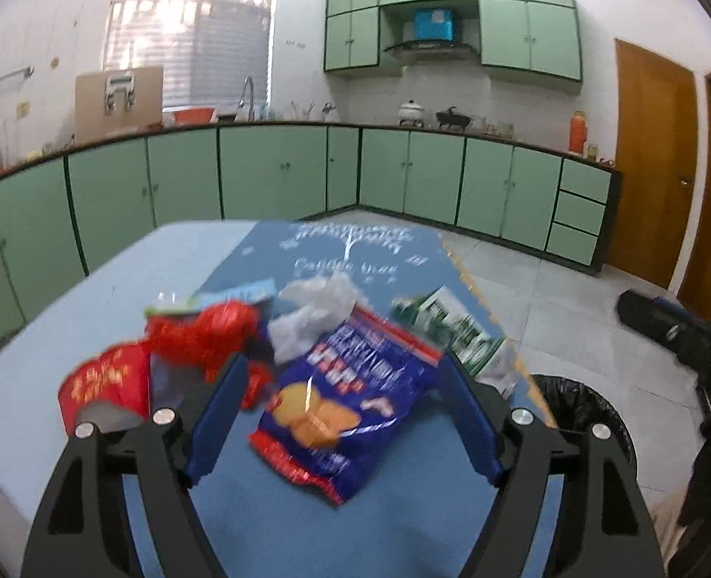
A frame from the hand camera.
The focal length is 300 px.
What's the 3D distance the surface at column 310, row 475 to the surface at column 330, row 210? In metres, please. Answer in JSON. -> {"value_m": 2.43}
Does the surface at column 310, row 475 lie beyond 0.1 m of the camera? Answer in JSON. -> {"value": true}
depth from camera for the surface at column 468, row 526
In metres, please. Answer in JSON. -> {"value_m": 0.11}
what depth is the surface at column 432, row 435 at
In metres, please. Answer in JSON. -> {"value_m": 0.17}
